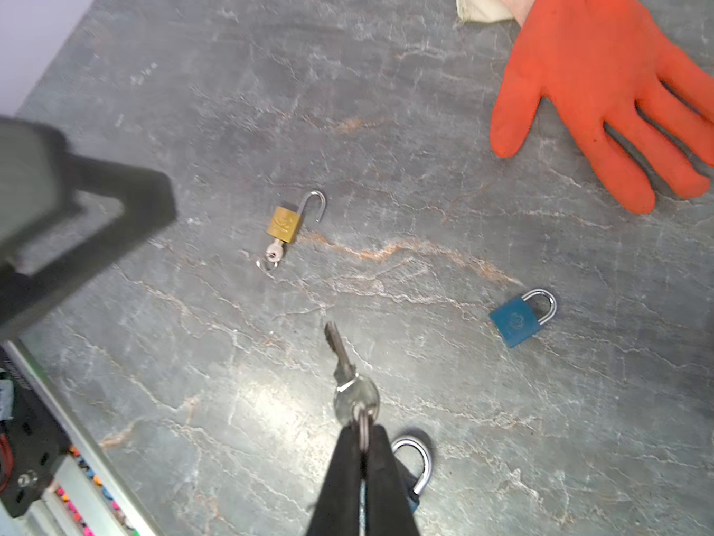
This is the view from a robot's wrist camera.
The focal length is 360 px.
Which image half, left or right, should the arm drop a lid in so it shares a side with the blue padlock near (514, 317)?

right

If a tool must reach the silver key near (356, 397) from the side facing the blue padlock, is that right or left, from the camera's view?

right

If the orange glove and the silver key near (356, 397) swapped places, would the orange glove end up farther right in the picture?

no

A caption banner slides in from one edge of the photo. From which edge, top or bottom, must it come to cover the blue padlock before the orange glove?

bottom

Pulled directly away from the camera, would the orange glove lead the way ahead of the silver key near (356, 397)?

yes

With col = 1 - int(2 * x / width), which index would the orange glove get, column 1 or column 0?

column 0

